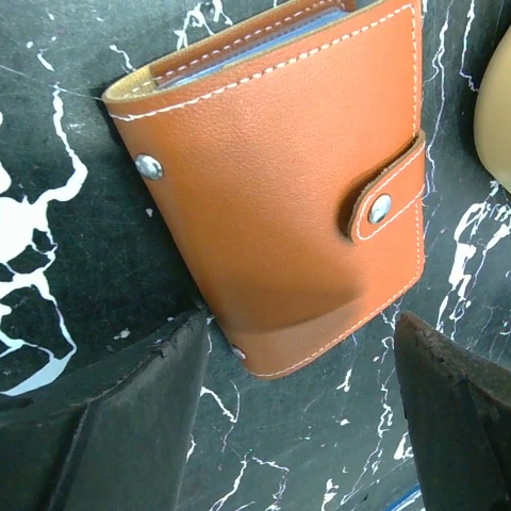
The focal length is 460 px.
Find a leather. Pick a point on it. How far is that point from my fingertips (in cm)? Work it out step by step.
Where the fingertips would meet: pixel (297, 314), depth ≈ 14.9 cm
Leather: pixel (283, 138), depth ≈ 10.9 cm
Ahead = object depth - fingertip depth = 10.9 - 14.9 = -4.0 cm
Right of the fingertips ≈ -0.3 cm
Down from the fingertips ≈ -4.6 cm
Straight-line distance = sqrt(ahead^2 + right^2 + down^2) = sqrt((-4.0)^2 + (-0.3)^2 + (-4.6)^2) = 6.1 cm
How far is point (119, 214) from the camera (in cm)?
11.7
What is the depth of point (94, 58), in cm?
9.6
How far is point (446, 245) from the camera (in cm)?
22.0
